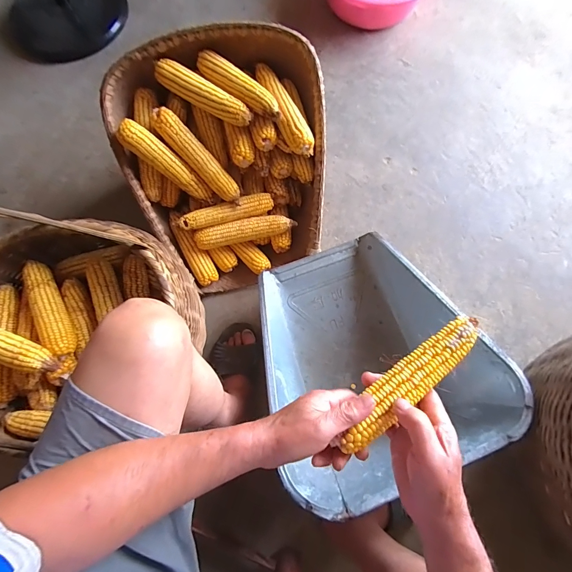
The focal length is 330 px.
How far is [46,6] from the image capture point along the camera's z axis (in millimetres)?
947

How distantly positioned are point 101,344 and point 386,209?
75.7 centimetres

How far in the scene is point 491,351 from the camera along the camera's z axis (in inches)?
23.12

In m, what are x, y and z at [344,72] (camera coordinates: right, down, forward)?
(0.175, -0.642, 0.996)

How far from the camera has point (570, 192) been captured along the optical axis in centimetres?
89.9

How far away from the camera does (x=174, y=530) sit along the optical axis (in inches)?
14.76

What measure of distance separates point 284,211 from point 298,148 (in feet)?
0.608

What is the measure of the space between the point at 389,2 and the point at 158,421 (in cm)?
119.6

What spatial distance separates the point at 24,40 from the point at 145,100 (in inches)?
23.28

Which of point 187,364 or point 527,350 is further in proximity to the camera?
point 527,350

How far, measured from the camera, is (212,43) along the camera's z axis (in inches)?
25.76

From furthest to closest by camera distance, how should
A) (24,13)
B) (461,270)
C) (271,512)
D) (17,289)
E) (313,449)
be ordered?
(24,13), (461,270), (271,512), (17,289), (313,449)

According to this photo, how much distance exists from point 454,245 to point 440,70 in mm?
555

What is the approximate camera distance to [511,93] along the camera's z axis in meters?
0.976

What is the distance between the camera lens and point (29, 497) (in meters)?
0.266

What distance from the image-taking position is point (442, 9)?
106.1cm

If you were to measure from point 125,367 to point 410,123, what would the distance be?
976mm

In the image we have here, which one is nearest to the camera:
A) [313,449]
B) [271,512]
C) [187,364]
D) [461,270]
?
[313,449]

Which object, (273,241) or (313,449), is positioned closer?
(313,449)

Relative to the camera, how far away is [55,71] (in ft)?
3.110

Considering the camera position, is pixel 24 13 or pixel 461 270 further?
pixel 24 13

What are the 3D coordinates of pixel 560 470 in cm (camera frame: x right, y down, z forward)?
(38.4, 25.9, 46.4)

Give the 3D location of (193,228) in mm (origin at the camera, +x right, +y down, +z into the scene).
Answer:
(-205, -128, 738)
